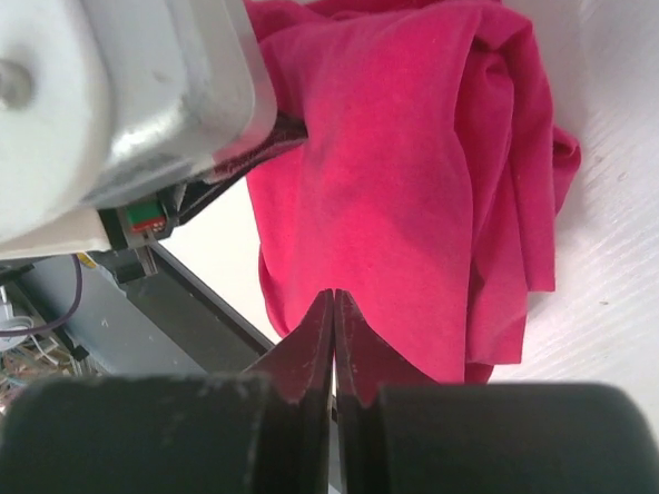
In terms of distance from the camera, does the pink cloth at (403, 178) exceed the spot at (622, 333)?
no
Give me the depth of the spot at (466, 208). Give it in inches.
6.5 in
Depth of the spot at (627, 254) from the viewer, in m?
0.195 m
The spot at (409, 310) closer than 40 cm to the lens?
yes
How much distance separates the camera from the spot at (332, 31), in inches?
7.0 in
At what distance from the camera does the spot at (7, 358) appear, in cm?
217.5 cm
